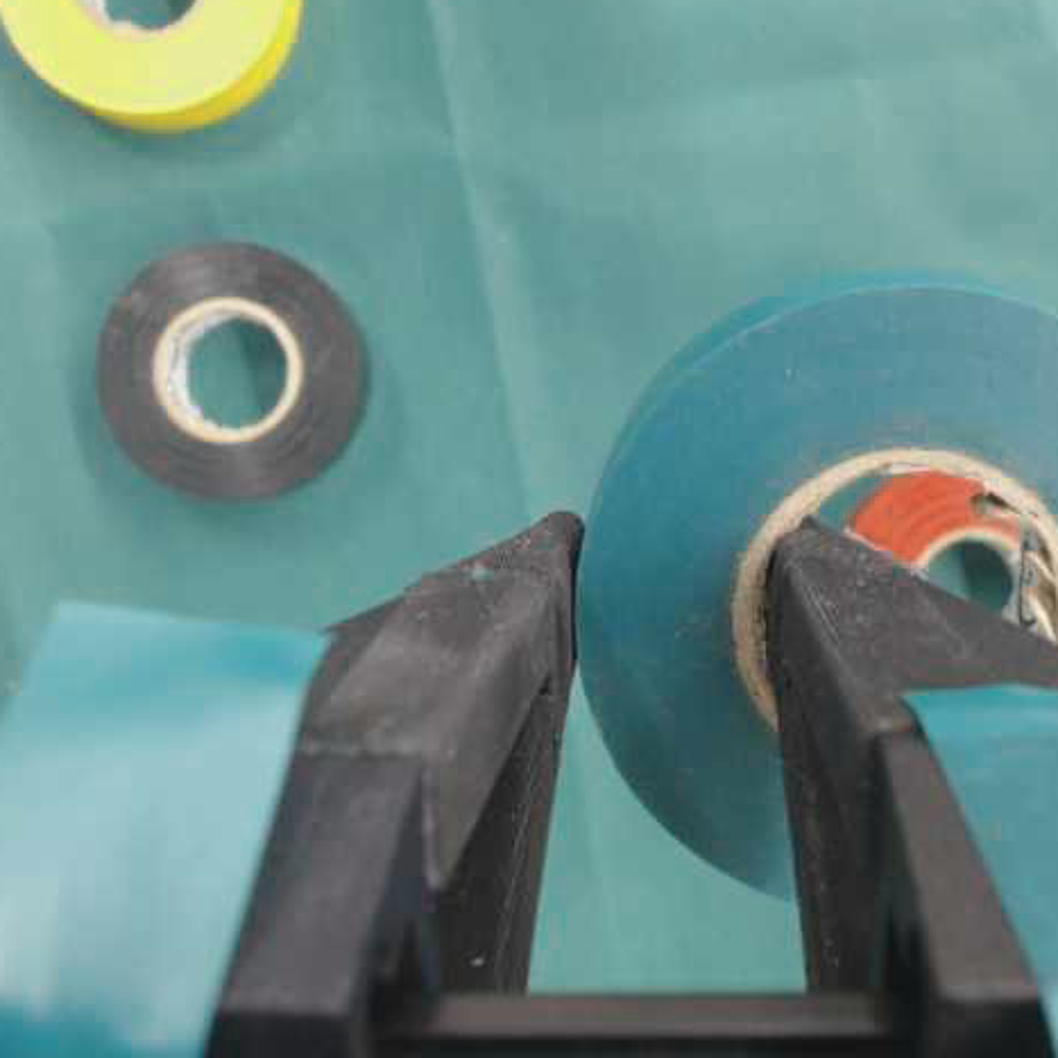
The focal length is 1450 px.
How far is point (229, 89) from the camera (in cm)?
37.6
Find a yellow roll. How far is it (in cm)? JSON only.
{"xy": [173, 78], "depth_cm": 37.3}
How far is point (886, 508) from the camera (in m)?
0.379
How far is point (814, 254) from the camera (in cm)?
39.8
